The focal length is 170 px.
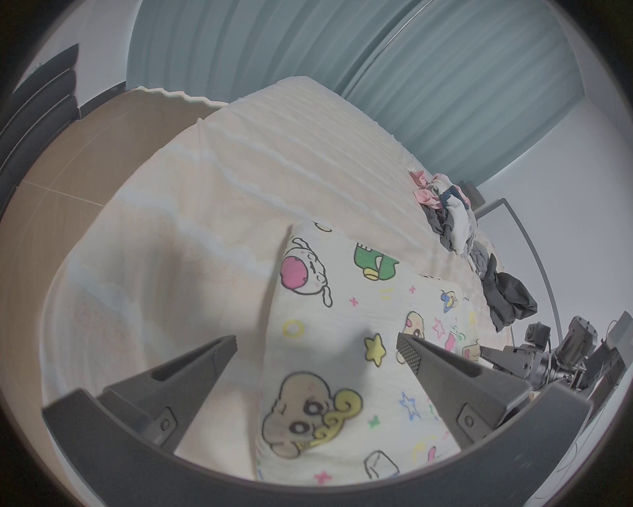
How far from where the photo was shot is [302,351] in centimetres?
7.9

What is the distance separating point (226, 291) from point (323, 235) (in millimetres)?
90

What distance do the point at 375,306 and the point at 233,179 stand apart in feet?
0.583

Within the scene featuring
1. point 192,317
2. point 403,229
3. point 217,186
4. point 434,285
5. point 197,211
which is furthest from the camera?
point 403,229

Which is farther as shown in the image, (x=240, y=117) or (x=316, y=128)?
(x=316, y=128)

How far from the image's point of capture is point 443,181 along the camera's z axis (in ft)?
1.664

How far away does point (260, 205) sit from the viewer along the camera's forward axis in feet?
0.521

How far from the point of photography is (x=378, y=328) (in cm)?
11.0

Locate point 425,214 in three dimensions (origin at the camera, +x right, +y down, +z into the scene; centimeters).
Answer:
(31.8, -11.5, 43.9)

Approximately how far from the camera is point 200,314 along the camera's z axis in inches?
3.69

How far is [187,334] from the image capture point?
84 millimetres

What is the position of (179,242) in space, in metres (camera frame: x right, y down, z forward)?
(-0.100, -0.008, 0.104)

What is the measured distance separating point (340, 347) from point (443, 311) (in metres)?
0.160

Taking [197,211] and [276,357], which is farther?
[197,211]

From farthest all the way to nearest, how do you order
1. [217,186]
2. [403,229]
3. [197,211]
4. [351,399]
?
1. [403,229]
2. [217,186]
3. [197,211]
4. [351,399]

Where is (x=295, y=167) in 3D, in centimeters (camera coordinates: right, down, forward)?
(-2.8, -11.7, 21.7)

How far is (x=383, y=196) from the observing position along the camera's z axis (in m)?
0.318

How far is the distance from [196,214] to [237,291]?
2.85 inches

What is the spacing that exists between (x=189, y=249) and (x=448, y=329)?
10.66 inches

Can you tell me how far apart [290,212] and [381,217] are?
0.167 metres

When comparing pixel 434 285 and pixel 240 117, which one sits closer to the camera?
pixel 434 285

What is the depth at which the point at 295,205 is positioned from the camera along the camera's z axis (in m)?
0.184

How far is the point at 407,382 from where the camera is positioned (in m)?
0.091
